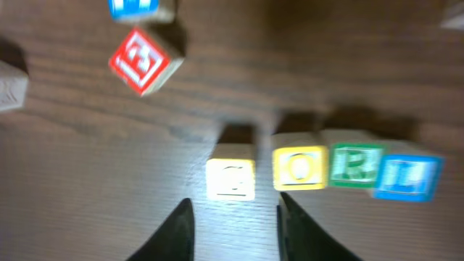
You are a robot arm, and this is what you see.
**Scanning the photo from top to bottom, do you reach the cube @ x=131, y=11 before the wooden block @ x=230, y=162? Format: JSON**
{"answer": "yes"}

**Scanning the photo from top to bottom, which of the wooden block @ x=230, y=162 or the cube @ x=131, y=11 would you reach first? Format: JSON**
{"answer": "the cube"}

**Which way should the camera pan to bring the cube @ x=131, y=11 to the middle of the frame: left or right? Format: JSON**
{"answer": "left"}

**The gripper is over the cube @ x=131, y=11 and must go to the wooden block @ x=230, y=162. Which way across the image should it move, left or right? Format: JSON**
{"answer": "right"}

